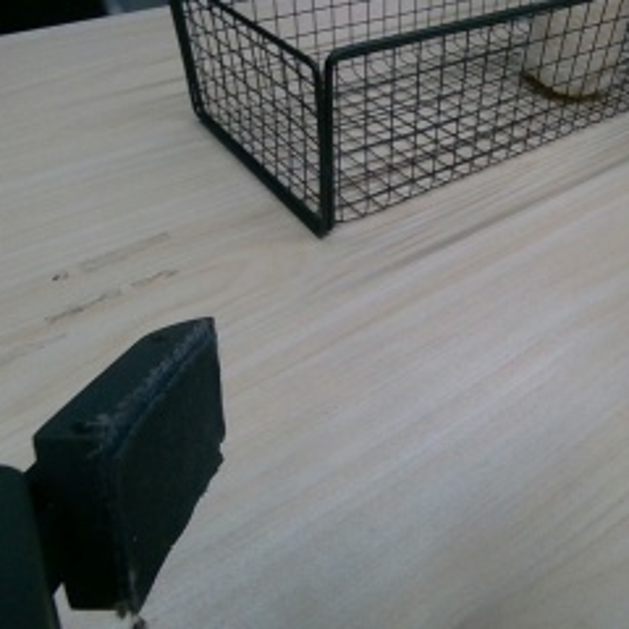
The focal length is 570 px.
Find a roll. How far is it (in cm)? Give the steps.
Pixel: (577, 51)
Edge pixels: (531, 34), (620, 56)
Size in the image = √((620 − 531)² + (56 − 34)²) = 92 px
Physical size ≈ 5.6 cm
Distance from the camera = focal length × physical size ÷ size in the image = 570 × 5.6 ÷ 92 = 34.7 cm
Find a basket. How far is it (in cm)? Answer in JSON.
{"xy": [321, 129], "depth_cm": 23.1}
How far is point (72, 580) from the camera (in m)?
0.069
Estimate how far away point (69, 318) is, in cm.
22.7
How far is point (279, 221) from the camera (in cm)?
27.2
